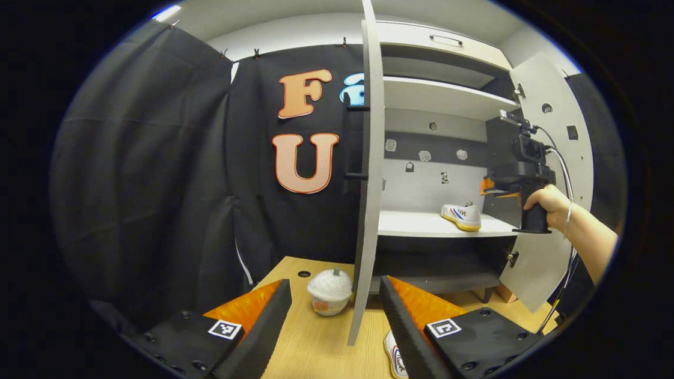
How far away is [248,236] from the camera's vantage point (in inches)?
40.44

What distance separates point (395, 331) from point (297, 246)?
3.233 ft

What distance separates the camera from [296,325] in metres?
0.456

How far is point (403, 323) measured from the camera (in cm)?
7.8

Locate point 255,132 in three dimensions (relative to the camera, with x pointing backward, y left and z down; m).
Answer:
(-0.941, 0.444, -0.356)

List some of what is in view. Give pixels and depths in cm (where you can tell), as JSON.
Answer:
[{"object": "white lidded cup", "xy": [329, 292], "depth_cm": 51.7}, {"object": "table", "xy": [323, 360]}]

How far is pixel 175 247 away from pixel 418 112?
1.284 metres

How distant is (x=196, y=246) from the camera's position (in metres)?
0.763

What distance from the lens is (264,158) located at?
95.8 centimetres

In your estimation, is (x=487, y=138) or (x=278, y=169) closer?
(x=487, y=138)

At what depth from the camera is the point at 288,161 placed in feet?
3.049

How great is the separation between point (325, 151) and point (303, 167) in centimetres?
14.0

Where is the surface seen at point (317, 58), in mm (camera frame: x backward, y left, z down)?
(-864, 108, -861)

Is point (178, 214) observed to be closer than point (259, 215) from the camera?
Yes

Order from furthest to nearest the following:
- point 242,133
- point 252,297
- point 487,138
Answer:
1. point 242,133
2. point 487,138
3. point 252,297

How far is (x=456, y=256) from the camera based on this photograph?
2.174 feet

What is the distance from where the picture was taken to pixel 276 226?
100.3 cm

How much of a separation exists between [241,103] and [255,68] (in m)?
0.295
